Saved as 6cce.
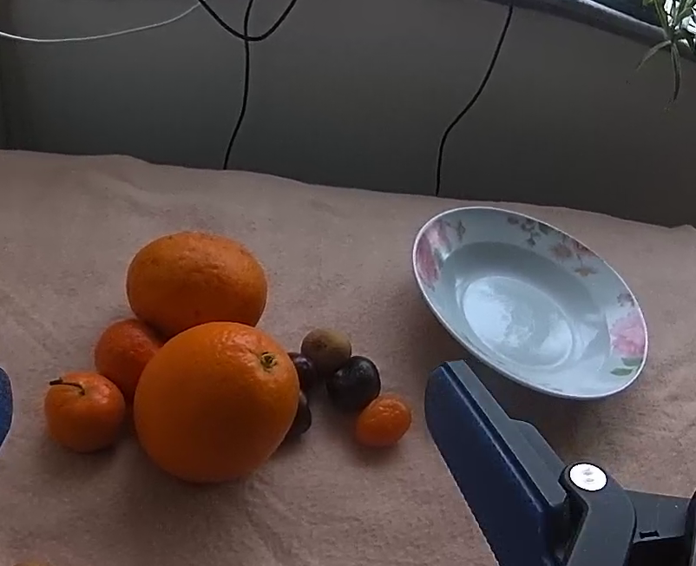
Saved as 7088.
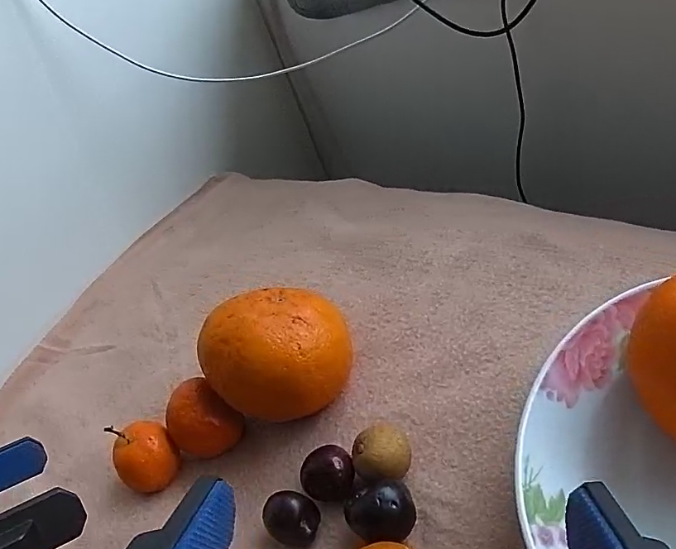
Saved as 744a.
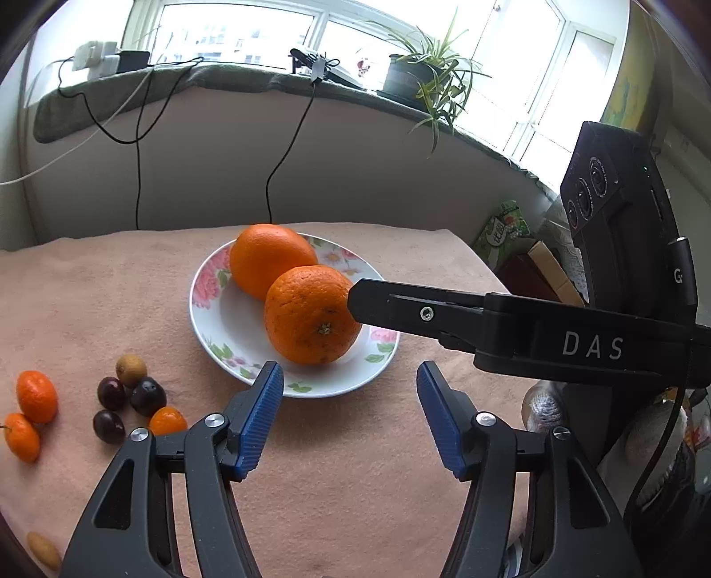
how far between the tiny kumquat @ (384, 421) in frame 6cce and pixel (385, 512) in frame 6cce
Just about 4.5cm.
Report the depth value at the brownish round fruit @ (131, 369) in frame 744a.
It's about 13.6cm away.
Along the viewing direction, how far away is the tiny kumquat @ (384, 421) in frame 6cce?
It's about 25.4cm away.
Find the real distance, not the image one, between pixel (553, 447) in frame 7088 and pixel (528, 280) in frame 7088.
Estimated: 11.9cm.
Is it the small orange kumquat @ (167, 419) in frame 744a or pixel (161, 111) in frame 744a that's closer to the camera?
The small orange kumquat @ (167, 419) in frame 744a is the nearer one.
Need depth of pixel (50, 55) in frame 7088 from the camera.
Maybe 34.5cm.
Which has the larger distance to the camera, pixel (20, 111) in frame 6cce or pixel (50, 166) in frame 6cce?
Pixel (20, 111) in frame 6cce.
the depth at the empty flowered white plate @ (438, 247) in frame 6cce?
It's 36.5cm away.
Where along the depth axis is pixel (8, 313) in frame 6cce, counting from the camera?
25.7cm from the camera.
